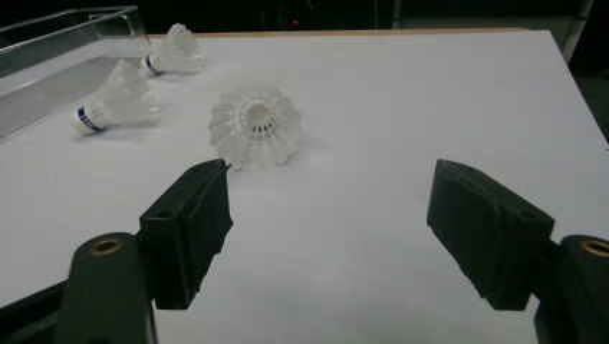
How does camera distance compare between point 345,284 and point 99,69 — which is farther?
point 99,69

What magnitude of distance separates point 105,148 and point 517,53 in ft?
1.46

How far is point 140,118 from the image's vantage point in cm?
30.2

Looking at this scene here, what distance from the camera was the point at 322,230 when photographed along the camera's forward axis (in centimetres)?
17.7

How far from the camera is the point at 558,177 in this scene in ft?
0.63

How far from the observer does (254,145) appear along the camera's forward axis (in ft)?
0.76

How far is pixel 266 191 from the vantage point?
20.9cm

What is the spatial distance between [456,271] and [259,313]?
0.10 metres

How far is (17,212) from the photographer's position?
0.732 ft

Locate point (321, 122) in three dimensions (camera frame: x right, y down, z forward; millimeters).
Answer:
(16, -44, 273)

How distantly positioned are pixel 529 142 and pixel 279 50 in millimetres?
335

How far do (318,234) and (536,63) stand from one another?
317 millimetres

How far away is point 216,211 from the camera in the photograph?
0.09m

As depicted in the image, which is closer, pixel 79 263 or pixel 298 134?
pixel 79 263

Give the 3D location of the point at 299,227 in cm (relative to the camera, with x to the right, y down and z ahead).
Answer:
(-0.2, 3.1, 18.1)

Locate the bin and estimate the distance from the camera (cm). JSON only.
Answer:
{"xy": [65, 49], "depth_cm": 34.7}

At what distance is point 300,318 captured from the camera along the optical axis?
13.8 centimetres

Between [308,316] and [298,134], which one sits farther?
[298,134]
